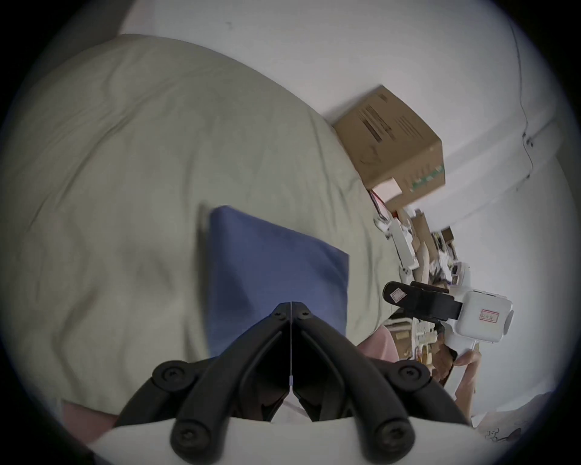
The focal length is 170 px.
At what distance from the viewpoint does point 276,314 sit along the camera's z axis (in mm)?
91

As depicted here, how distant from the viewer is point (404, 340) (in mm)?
866

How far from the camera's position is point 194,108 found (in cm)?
23.8

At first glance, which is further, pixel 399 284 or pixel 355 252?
pixel 355 252

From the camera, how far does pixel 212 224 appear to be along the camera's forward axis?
0.184 metres

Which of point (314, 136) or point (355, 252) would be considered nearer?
point (355, 252)

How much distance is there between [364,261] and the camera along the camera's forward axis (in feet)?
1.441

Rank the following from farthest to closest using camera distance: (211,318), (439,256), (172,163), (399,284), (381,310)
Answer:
(439,256) > (381,310) > (399,284) > (172,163) > (211,318)

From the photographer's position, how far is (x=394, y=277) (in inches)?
23.53

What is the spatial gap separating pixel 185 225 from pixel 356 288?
0.351 m

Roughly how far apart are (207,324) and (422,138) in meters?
1.026

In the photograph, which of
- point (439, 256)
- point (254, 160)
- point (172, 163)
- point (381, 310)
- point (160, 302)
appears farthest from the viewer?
point (439, 256)

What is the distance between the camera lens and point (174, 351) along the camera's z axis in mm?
107

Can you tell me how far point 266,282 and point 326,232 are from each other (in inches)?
7.84

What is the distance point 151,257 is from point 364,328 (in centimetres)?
40.6

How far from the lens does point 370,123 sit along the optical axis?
0.827 m

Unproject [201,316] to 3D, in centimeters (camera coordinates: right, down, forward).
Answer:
(-8.7, 8.1, 14.0)

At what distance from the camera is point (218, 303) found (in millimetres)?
155

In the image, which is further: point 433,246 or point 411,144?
point 433,246

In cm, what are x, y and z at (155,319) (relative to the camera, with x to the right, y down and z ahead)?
(-11.9, 7.6, 10.9)

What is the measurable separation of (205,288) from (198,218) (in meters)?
0.080

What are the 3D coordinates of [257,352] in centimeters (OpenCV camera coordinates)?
(-1.4, 5.0, 6.0)

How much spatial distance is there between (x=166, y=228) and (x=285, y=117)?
1.768 ft
